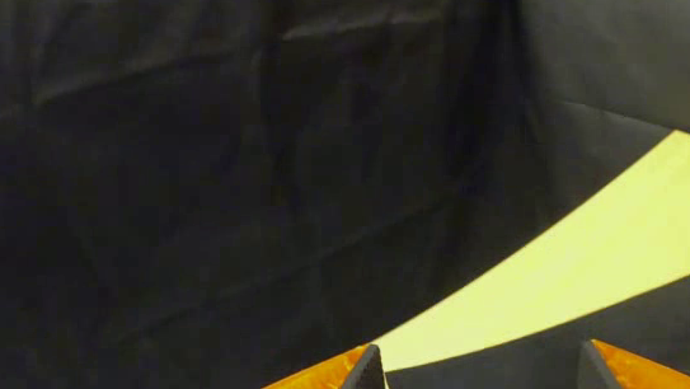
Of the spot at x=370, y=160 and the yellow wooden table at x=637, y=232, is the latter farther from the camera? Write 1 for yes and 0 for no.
0

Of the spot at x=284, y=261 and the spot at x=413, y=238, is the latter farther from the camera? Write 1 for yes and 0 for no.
1

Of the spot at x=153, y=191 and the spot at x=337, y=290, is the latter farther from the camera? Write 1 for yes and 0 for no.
1

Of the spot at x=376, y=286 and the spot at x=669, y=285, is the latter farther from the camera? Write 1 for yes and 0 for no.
0

